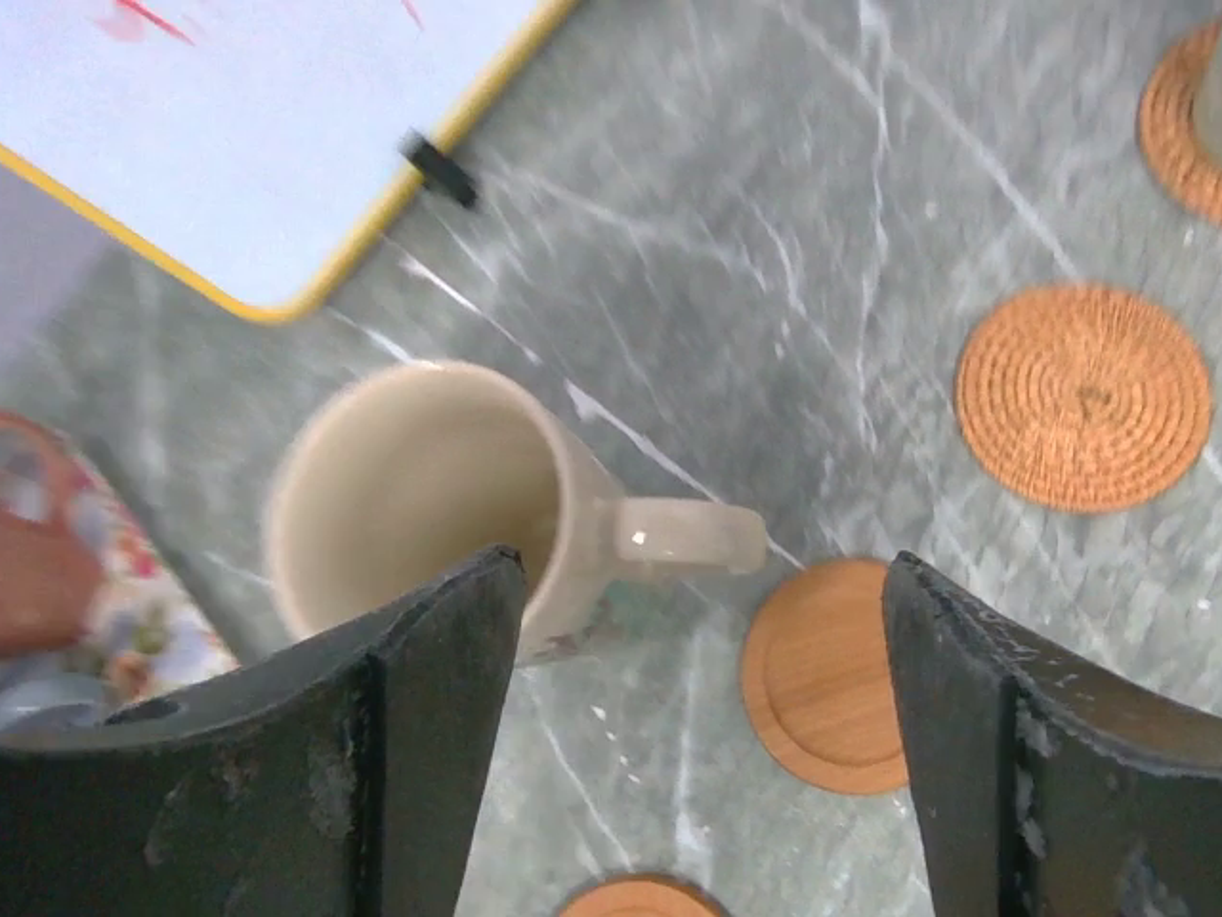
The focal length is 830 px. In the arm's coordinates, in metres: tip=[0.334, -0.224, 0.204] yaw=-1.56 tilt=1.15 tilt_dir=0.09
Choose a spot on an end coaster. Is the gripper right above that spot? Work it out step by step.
End coaster: at (816, 677)
Going straight down, the gripper lands at: (797, 626)
Offset right in the picture: about 0.008 m
Offset up in the picture: about -0.019 m
Picture right, in the arm's axes = (cos(yaw), sin(yaw)) = (cos(-1.56), sin(-1.56)) = (0.011, -1.000)
Picture up, in the arm's axes = (-sin(yaw), cos(yaw)) = (1.000, 0.011)
Move = offset right * picture right + offset up * picture up = 0.008 * (0.011, -1.000) + (-0.019) * (1.000, 0.011) = (-0.019, -0.008) m
Target = tip + move = (0.334, -0.224) + (-0.019, -0.008) = (0.315, -0.232) m
Length of the move = sqrt((-0.019)^2 + (-0.008)^2) = 0.021 m
Lined up (within 0.02 m)? 0.021 >= 0.02, so no
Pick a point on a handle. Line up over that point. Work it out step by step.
Handle: at (676, 535)
Going straight down, the gripper lands at: (797, 626)
Offset right in the picture: about -0.023 m
Offset up in the picture: about 0.018 m
Picture right, in the arm's axes = (cos(yaw), sin(yaw)) = (cos(-1.56), sin(-1.56)) = (0.011, -1.000)
Picture up, in the arm's axes = (-sin(yaw), cos(yaw)) = (1.000, 0.011)
Move = offset right * picture right + offset up * picture up = -0.023 * (0.011, -1.000) + 0.018 * (1.000, 0.011) = (0.018, 0.023) m
Target = tip + move = (0.334, -0.224) + (0.018, 0.023) = (0.352, -0.201) m
Length of the move = sqrt(0.018^2 + 0.023^2) = 0.029 m
Lined up before the move (within 0.02 m)? 0.029 >= 0.02, so no
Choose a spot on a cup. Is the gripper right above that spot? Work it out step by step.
Cup: at (434, 469)
Going straight down, the gripper lands at: (797, 626)
Offset right in the picture: about -0.115 m
Offset up in the picture: about 0.047 m
Picture right, in the arm's axes = (cos(yaw), sin(yaw)) = (cos(-1.56), sin(-1.56)) = (0.011, -1.000)
Picture up, in the arm's axes = (-sin(yaw), cos(yaw)) = (1.000, 0.011)
Move = offset right * picture right + offset up * picture up = -0.115 * (0.011, -1.000) + 0.047 * (1.000, 0.011) = (0.046, 0.116) m
Target = tip + move = (0.334, -0.224) + (0.046, 0.116) = (0.380, -0.108) m
Length of the move = sqrt(0.046^2 + 0.116^2) = 0.125 m
Lined up (within 0.02 m)? 0.125 >= 0.02, so no
